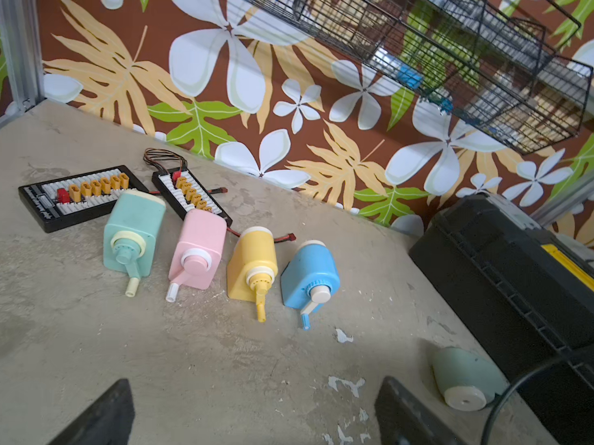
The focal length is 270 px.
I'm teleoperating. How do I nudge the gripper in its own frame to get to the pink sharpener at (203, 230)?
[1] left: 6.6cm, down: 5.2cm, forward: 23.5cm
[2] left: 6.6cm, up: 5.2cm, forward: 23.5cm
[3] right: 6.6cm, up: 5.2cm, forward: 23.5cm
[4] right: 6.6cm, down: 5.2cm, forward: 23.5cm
1
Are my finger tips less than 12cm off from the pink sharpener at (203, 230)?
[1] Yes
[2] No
2
